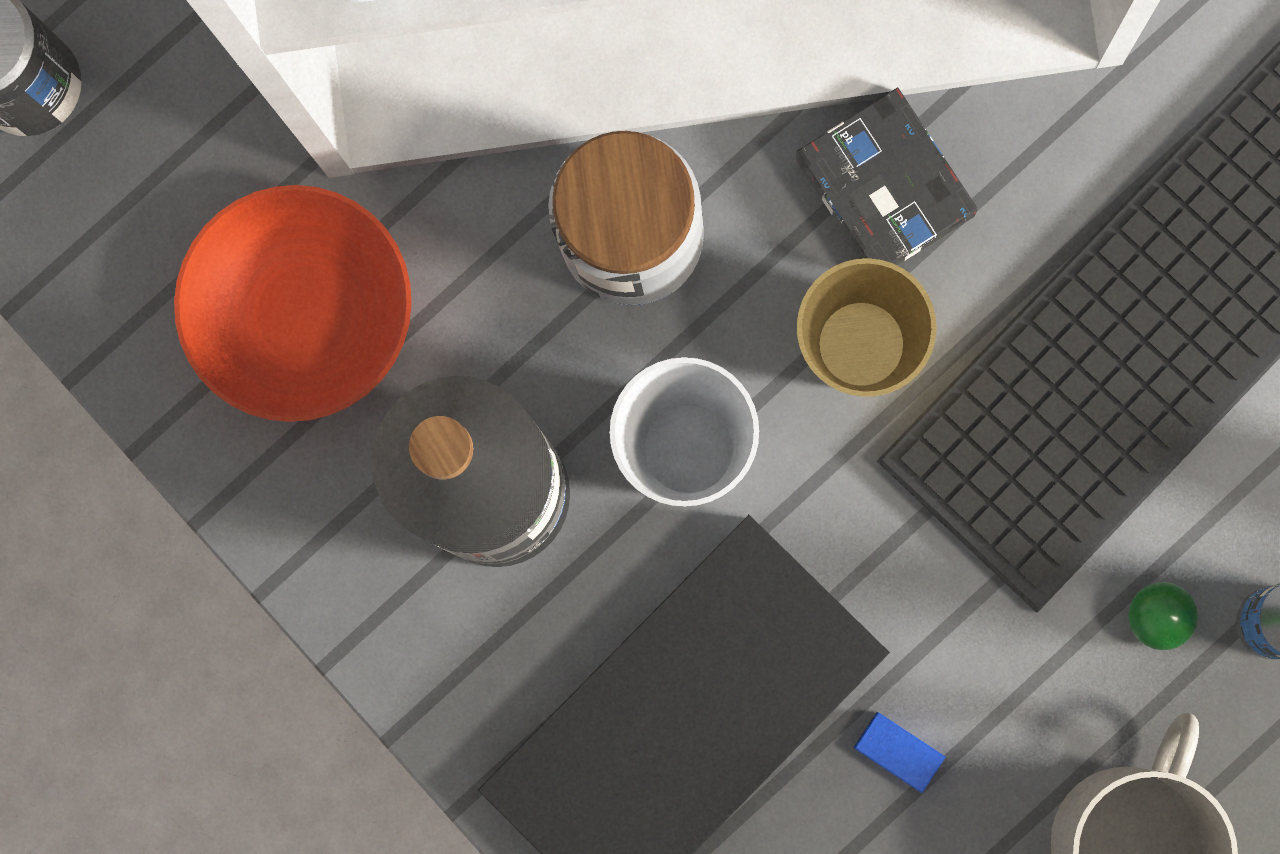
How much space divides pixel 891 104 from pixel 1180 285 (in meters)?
0.202

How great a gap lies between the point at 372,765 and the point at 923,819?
39.05 inches

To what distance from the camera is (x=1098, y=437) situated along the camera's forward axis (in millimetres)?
1637

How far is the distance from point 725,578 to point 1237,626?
11.99 inches

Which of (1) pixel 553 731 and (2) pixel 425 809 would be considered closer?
(1) pixel 553 731

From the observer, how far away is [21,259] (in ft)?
5.535

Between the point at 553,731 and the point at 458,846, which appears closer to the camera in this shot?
the point at 553,731

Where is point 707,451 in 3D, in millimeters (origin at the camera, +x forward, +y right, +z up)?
(1655, 40, -15)

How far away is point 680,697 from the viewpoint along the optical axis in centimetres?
161.0

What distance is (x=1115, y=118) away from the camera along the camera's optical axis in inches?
65.72

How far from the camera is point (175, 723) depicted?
254.2 centimetres

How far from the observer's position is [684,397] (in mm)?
1637

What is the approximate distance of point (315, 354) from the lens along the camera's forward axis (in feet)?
5.479

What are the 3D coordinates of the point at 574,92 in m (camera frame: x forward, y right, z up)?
(1.668, -0.039, 0.202)

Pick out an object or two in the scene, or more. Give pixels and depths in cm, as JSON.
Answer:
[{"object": "cup", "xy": [866, 327], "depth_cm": 165.9}]

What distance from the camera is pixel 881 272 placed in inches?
62.93

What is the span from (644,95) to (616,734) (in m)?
0.383
